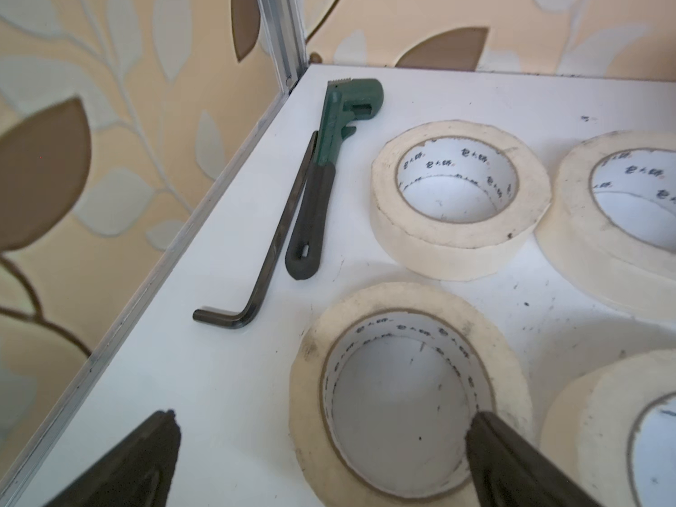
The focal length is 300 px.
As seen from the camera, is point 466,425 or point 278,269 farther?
point 278,269

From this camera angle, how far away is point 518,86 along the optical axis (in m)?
0.316

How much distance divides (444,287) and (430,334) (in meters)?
0.044

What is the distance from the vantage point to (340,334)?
0.541ft

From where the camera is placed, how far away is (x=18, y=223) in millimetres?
192

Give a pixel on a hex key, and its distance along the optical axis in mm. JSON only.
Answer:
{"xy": [267, 267], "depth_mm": 231}

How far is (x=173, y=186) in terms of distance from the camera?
0.990ft

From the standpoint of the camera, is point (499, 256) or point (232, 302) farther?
point (232, 302)

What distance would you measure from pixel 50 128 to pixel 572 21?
0.462 meters

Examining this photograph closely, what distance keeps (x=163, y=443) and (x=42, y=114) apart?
9.02 inches

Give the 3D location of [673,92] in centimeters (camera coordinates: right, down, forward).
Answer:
(29.8, -13.4, 28.4)

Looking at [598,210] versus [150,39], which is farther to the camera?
[150,39]

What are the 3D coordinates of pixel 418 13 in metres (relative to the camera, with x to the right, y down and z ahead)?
(0.090, -0.253, 0.347)

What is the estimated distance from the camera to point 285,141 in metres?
0.316

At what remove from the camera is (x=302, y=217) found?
0.794ft

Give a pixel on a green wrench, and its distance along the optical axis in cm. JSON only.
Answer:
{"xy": [342, 122], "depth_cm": 29.2}

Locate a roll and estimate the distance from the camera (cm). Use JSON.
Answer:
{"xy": [407, 297], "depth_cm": 17.1}

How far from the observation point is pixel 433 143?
0.239 meters

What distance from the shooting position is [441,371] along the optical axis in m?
0.183

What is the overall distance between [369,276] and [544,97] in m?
0.248
